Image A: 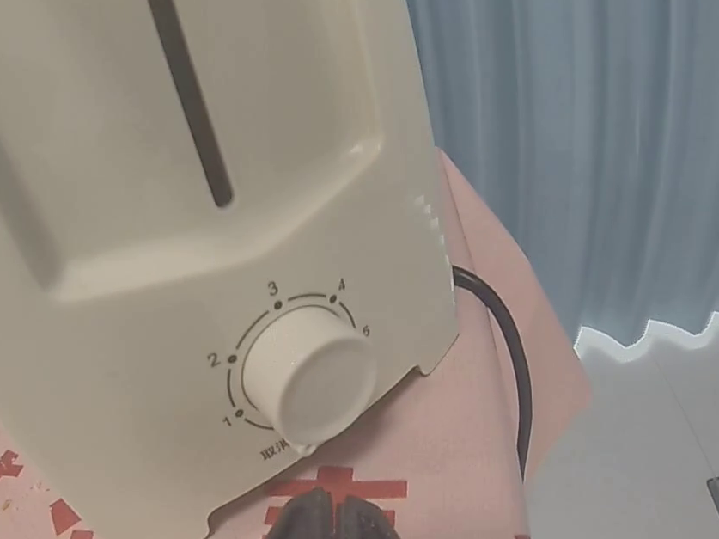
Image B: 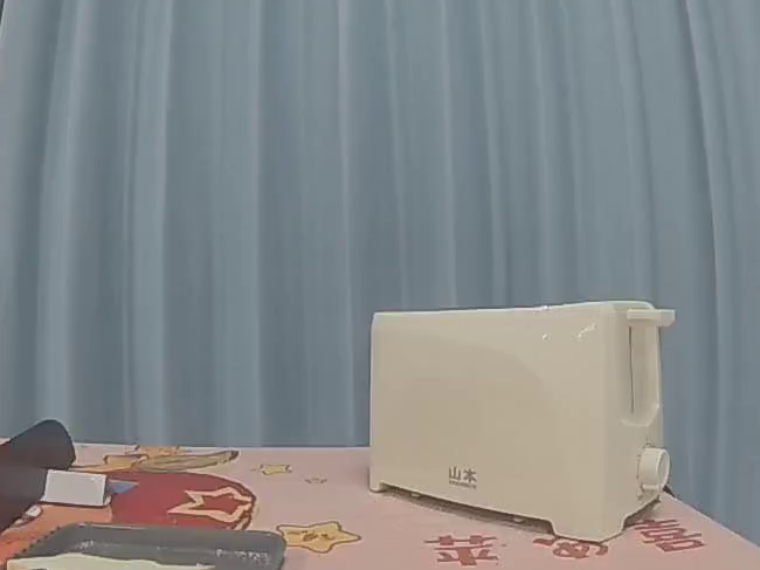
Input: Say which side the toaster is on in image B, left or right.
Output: right
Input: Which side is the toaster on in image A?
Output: left
